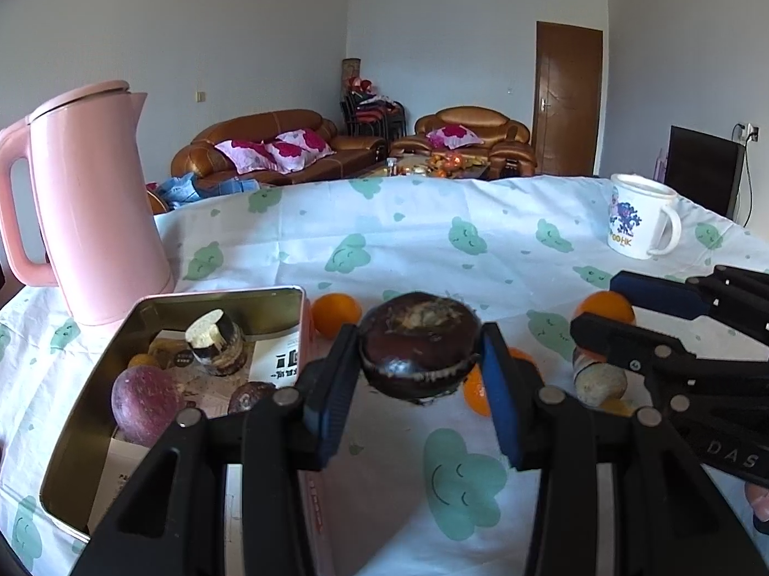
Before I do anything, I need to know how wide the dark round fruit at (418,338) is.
1.5 in
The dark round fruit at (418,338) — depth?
4.0 in
